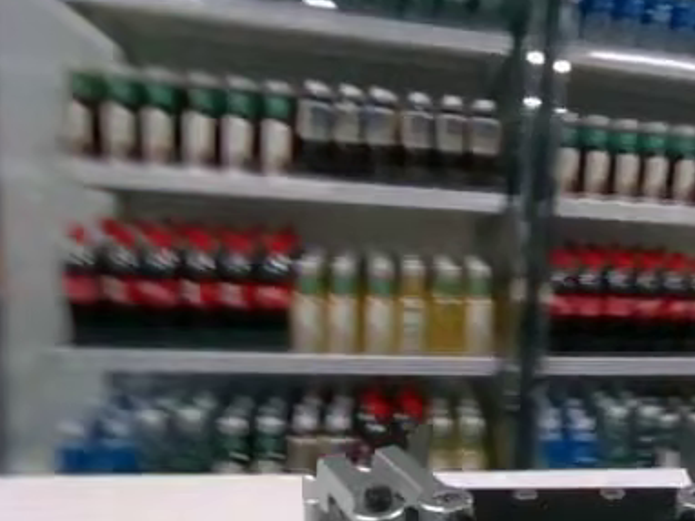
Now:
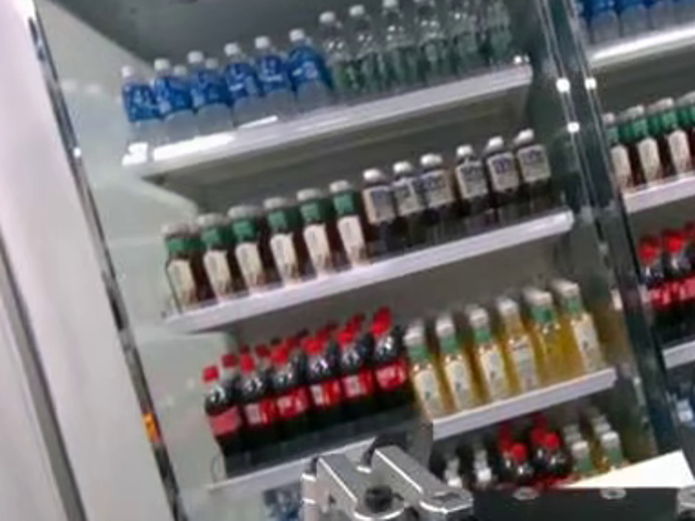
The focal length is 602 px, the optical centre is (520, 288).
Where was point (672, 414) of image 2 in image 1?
[539, 418]
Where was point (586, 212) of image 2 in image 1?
[520, 200]
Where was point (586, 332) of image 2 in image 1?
[483, 317]
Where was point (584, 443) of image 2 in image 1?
[448, 420]
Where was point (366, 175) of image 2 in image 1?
[309, 86]
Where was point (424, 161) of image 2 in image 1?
[375, 93]
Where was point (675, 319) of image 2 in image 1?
[569, 331]
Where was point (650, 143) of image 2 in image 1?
[602, 156]
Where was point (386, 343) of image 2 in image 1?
[280, 263]
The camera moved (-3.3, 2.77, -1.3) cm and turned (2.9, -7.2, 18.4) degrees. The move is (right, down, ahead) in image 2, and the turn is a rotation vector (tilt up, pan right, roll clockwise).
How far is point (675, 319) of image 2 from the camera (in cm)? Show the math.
Match in image 1: (569, 331)
Lens distortion: small
Corrected for the turn = (569, 331) rotated by (-2.9, 7.2, -18.4) degrees = (662, 332)
Parallax in x = 662 - 675 = -13 px
Pixels from centre = 662 - 520 = 142 px
Depth = (focal length × move right - pixels from centre × move ahead) / parallax = (602 × (-3.3) - 142 × (-1.3)) / (-13) = (-1986.6 - (-184.6)) / (-13) = -1802 / (-13) = 138.6 cm
